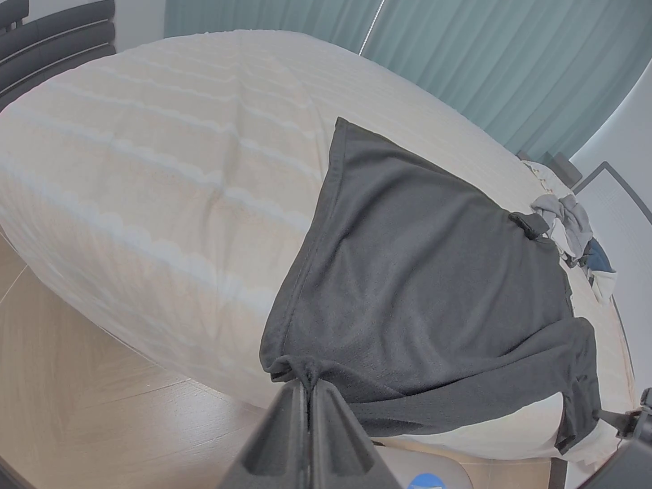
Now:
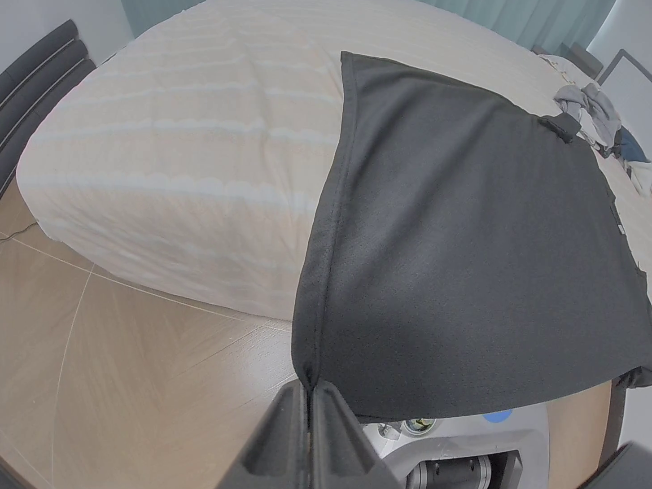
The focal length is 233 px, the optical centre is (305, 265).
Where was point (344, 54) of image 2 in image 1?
[340, 121]
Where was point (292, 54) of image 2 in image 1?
[285, 109]
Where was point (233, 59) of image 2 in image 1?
[224, 96]
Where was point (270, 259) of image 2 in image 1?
[187, 337]
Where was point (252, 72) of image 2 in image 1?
[237, 116]
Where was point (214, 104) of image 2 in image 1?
[181, 140]
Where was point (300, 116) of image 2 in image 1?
[267, 180]
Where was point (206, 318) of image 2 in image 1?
[128, 356]
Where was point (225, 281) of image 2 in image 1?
[143, 336]
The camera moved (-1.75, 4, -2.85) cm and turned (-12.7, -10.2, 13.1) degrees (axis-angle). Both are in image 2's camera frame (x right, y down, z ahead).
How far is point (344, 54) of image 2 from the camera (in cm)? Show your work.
Match in image 1: (340, 121)
Lens distortion: too large to triangulate
Depth by eye ≈ 27.5 cm
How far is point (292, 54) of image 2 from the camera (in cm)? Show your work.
Match in image 1: (285, 109)
Lens distortion: too large to triangulate
Depth by eye ≈ 27.2 cm
